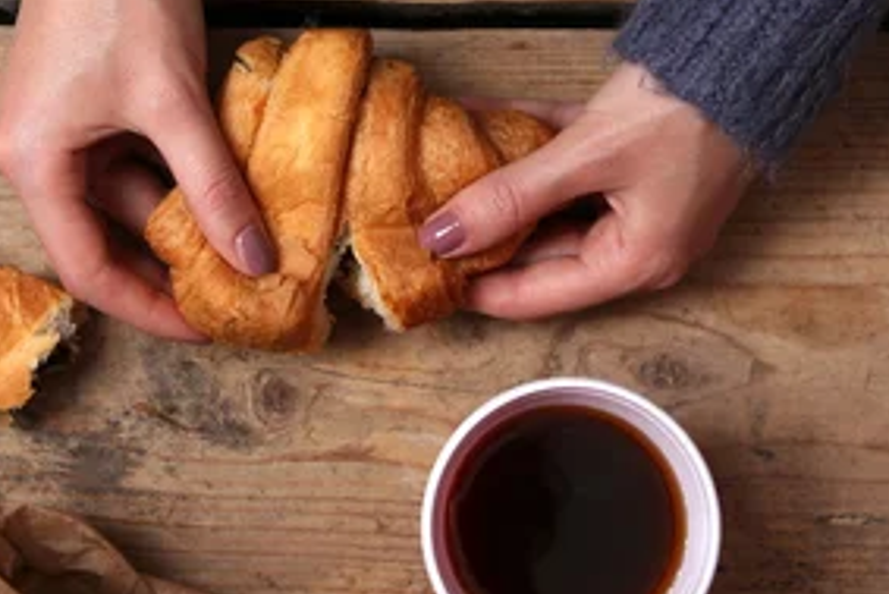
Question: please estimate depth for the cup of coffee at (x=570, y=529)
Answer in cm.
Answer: 69.7cm

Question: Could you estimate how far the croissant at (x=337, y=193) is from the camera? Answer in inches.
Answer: 26.6in

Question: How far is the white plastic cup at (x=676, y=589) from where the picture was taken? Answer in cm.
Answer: 68.4cm

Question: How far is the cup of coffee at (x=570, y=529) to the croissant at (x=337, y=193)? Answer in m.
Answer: 0.128m

